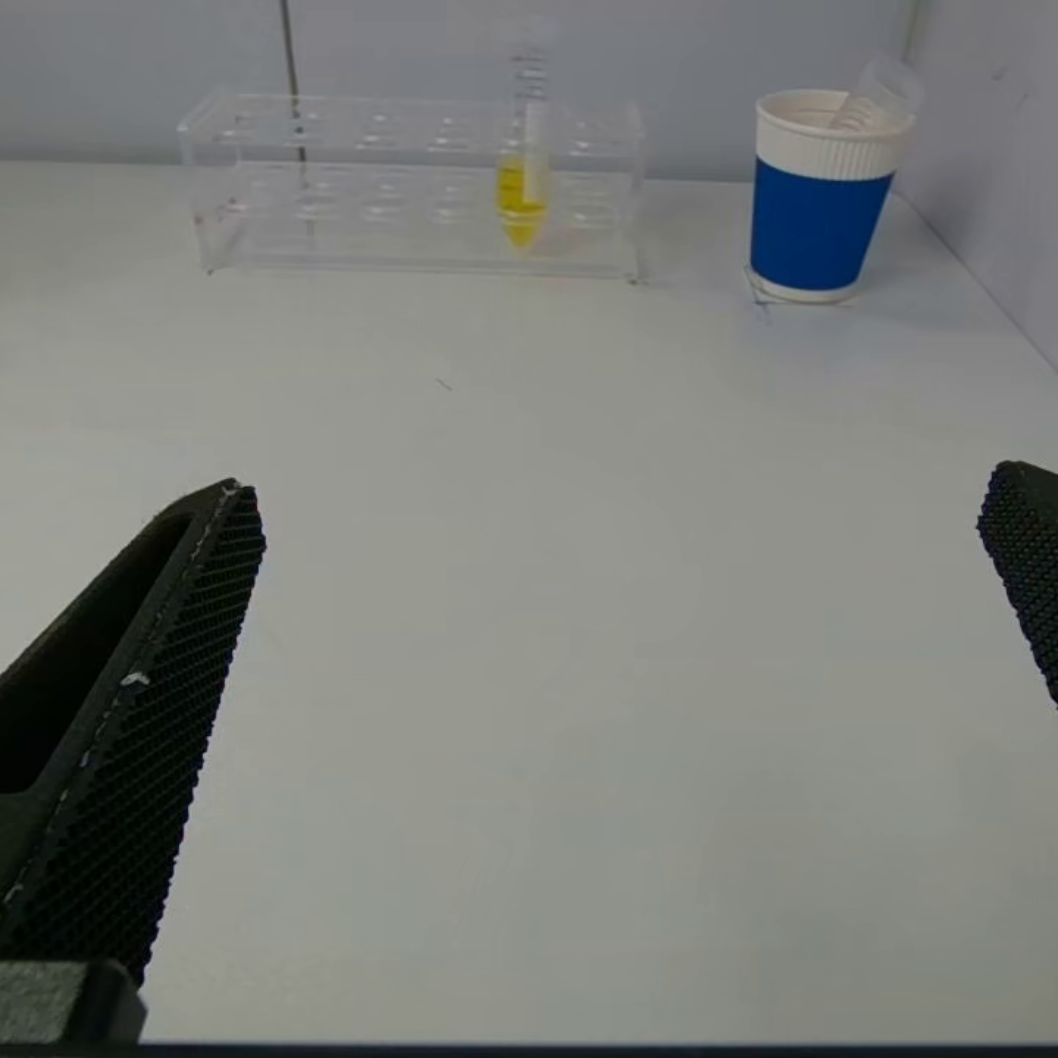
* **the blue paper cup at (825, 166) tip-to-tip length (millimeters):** 111
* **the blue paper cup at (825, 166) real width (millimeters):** 63
